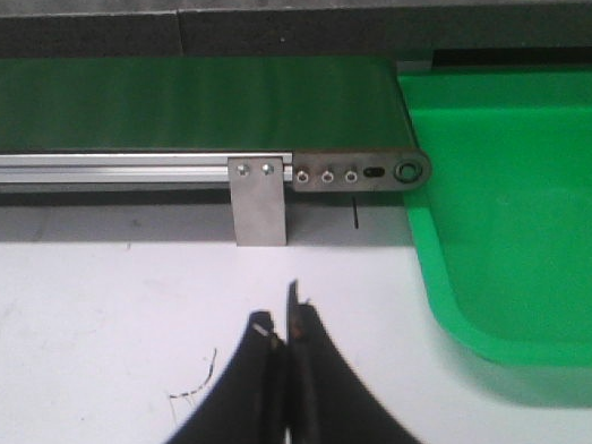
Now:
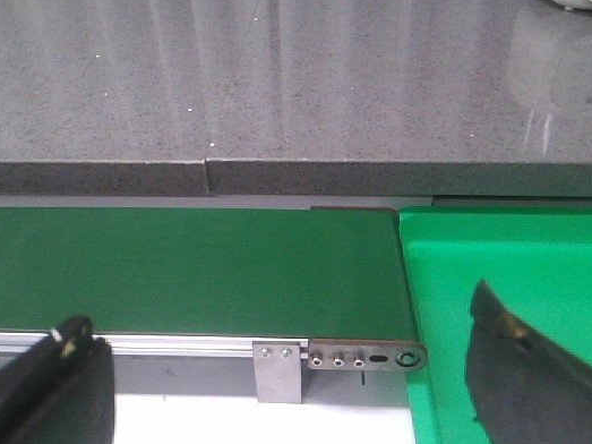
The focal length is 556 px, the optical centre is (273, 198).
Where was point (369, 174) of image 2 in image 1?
[362, 25]
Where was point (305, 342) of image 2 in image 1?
[288, 157]
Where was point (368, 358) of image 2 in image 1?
[362, 171]
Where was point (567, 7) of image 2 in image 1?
out of view
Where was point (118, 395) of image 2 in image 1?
[76, 243]
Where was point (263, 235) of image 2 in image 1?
[242, 75]
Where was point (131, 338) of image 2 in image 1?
[86, 157]
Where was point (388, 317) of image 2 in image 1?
[386, 133]
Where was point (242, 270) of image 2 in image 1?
[218, 102]
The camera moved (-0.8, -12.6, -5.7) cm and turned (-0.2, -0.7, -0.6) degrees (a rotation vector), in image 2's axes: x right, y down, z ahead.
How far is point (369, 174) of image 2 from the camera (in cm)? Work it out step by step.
In image 1: (362, 25)
Lens distortion: small
Corrected for the turn = (362, 25) rotated by (0.2, 0.7, 0.6) degrees = (371, 23)
Disparity in y = 23 - 174 = -151 px
Pixels from centre = 23 - 198 = -175 px
Depth = (focal length · move down - pixels from centre · move ahead) / disparity = (556 · (-12.6) - (-175) · (-5.7)) / (-151) = (-7005.6 - 997.5) / (-151) = -8003.1 / (-151) = 53.0 cm
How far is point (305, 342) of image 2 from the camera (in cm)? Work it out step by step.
In image 1: (288, 157)
Lens distortion: small
Corrected for the turn = (288, 157) rotated by (0.2, 0.7, 0.6) degrees = (295, 155)
Disparity in y = 155 - 342 = -187 px
Pixels from centre = 155 - 198 = -43 px
Depth = (focal length · move down - pixels from centre · move ahead) / disparity = (556 · (-12.6) - (-43) · (-5.7)) / (-187) = (-7005.6 - 245.1) / (-187) = -7250.7 / (-187) = 38.8 cm
